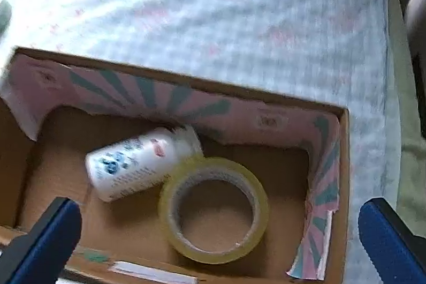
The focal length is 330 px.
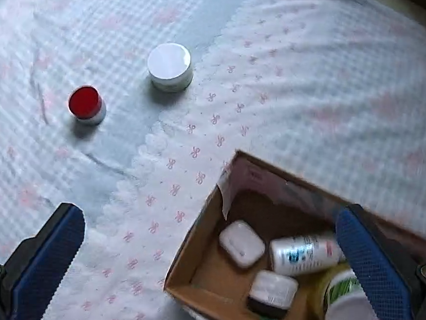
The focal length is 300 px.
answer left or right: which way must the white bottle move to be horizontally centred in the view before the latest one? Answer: right
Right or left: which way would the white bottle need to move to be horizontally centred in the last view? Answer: left
